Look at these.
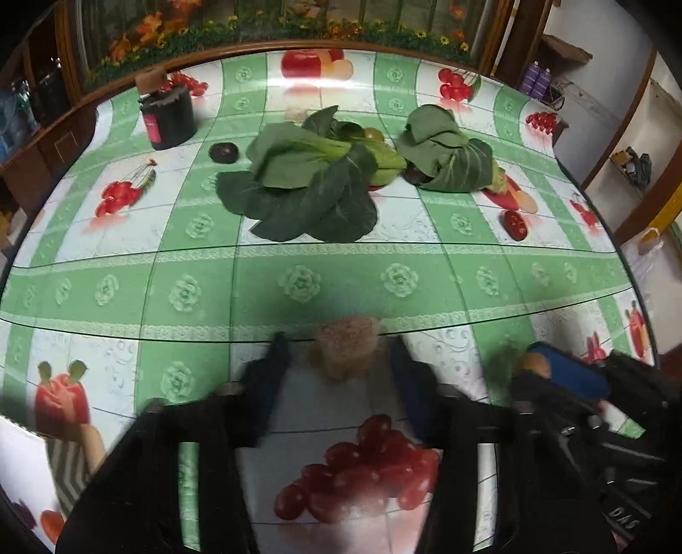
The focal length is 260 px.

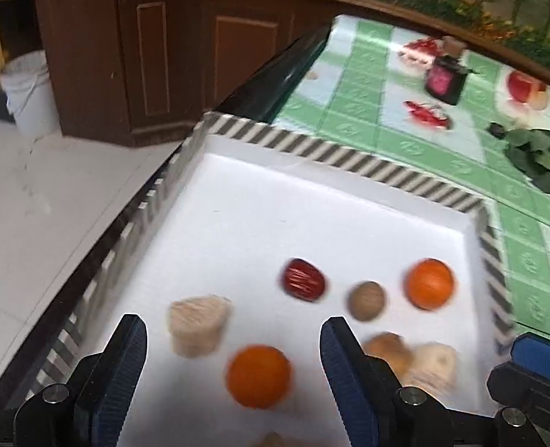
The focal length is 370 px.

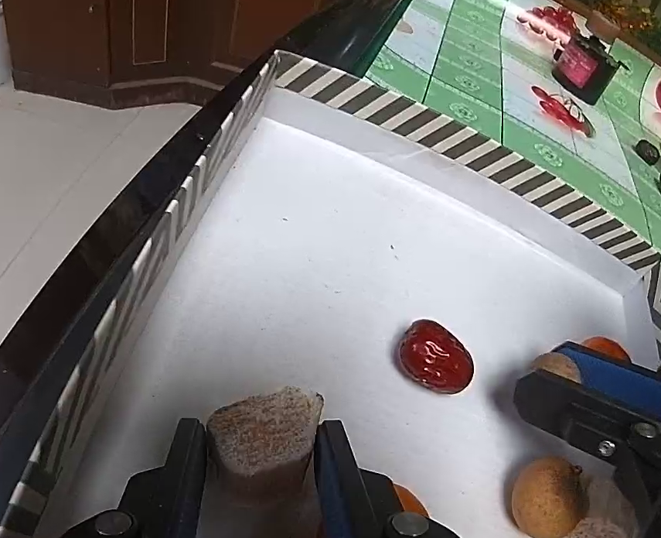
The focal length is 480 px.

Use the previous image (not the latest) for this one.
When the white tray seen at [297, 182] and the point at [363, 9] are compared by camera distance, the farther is the point at [363, 9].
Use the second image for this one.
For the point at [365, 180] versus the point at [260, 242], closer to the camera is the point at [260, 242].
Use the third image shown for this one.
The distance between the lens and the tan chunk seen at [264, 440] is 11 cm.
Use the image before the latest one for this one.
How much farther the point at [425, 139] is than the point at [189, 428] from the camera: 23 cm.
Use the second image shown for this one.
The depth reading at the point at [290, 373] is 16 cm.
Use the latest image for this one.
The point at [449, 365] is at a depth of 15 cm.
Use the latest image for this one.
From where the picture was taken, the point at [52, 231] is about 106 cm away.
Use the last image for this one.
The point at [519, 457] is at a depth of 16 cm.
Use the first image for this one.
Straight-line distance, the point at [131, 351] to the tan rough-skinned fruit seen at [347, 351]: 12 cm.
